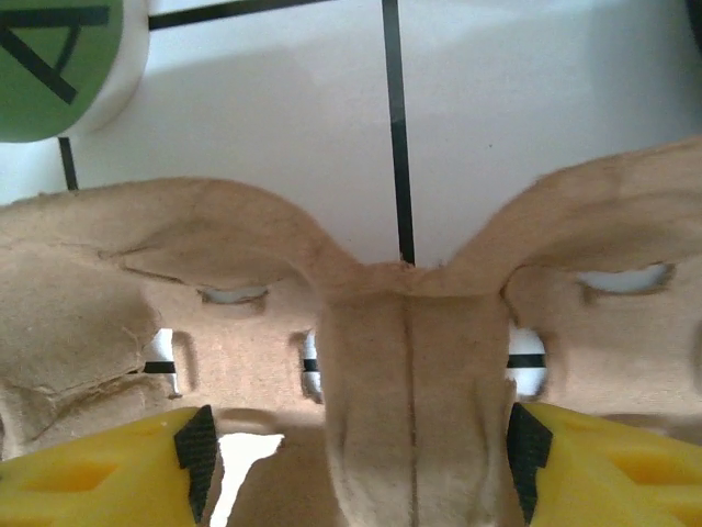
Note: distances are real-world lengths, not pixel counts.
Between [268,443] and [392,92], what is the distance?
0.353 feet

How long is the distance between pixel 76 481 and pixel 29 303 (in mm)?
55

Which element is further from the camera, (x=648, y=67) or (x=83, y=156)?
(x=83, y=156)

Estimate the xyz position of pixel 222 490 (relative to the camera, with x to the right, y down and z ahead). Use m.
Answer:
(-0.041, 0.072, 0.139)

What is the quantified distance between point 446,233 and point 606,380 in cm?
5.6

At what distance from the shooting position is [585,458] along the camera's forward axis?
0.065m

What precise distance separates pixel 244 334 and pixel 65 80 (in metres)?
0.075

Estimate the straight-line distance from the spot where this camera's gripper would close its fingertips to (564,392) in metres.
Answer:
0.058

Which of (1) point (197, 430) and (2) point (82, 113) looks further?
(2) point (82, 113)

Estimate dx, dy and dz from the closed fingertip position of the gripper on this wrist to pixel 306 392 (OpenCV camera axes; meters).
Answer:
(-0.015, 0.002, 0.033)

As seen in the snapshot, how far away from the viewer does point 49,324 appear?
11.1 centimetres

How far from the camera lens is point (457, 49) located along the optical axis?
10.7 cm

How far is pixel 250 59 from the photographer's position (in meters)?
0.116

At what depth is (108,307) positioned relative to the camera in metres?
0.117

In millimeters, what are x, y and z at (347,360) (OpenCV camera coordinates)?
(-1, 19, 89)

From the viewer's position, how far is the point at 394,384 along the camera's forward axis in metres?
0.089

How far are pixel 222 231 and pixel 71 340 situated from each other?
6.0 cm

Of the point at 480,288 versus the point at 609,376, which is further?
the point at 609,376

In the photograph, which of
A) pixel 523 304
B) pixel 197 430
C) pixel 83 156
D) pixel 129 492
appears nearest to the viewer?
pixel 129 492

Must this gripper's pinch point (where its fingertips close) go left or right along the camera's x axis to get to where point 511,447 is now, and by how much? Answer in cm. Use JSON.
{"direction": "right", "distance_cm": 3.2}

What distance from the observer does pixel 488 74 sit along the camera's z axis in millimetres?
107

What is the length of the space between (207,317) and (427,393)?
2.68 inches

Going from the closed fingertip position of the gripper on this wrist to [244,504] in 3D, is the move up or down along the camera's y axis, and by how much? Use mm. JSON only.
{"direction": "down", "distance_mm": 36}

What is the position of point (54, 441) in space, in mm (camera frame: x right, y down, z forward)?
(-81, 48, 118)

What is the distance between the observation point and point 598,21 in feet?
0.332

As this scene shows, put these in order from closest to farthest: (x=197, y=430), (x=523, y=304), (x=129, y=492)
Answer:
(x=129, y=492) → (x=197, y=430) → (x=523, y=304)

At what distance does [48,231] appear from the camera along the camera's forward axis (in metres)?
0.089
